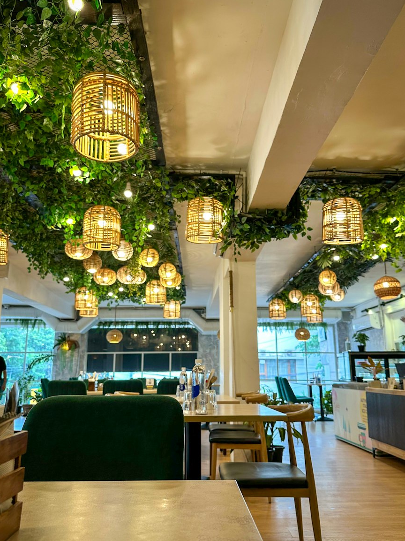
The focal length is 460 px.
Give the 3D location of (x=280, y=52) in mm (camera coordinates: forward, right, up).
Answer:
(3152, 530, 1486)

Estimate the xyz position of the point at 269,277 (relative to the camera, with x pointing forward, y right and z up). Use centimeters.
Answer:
(1070, 155, -15)

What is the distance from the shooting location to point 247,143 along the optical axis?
15.0 feet

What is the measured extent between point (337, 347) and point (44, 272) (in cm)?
1119

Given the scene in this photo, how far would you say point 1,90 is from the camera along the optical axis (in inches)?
122

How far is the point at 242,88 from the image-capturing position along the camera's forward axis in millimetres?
3671

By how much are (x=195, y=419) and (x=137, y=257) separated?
4887 millimetres

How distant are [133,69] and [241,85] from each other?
2.90ft

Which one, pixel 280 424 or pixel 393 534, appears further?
pixel 280 424

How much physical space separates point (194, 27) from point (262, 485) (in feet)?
9.07

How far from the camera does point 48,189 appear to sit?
4874mm

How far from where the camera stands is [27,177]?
468 centimetres

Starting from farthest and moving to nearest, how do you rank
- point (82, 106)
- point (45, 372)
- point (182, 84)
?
point (45, 372), point (182, 84), point (82, 106)

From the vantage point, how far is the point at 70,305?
14.2m

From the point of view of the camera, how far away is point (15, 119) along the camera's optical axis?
376cm

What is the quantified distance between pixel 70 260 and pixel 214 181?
4.03 meters

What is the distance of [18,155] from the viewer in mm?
3955

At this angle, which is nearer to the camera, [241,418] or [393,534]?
[241,418]

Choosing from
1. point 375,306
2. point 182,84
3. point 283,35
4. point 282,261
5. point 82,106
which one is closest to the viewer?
point 82,106

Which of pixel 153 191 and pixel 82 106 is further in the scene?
pixel 153 191

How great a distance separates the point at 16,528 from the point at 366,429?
22.0 ft

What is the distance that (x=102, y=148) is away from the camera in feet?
8.83

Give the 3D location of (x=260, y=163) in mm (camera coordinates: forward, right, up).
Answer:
(4000, 506, 921)
